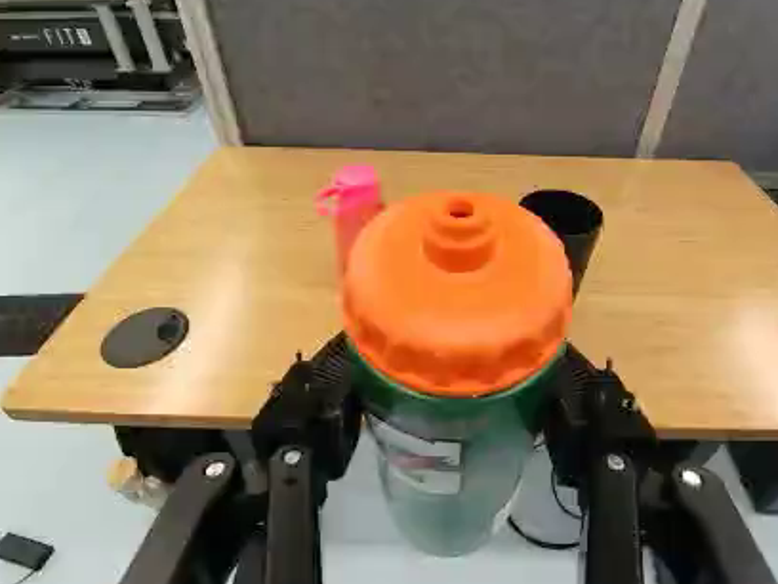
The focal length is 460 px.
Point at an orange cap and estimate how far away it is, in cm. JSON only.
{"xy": [458, 275], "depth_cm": 12.0}
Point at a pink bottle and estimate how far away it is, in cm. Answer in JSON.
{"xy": [351, 199], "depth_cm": 49.1}
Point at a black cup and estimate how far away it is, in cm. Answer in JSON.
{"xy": [573, 216], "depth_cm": 51.1}
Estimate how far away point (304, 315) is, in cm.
57.4
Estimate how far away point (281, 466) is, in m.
0.120
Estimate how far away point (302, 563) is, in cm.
9.7
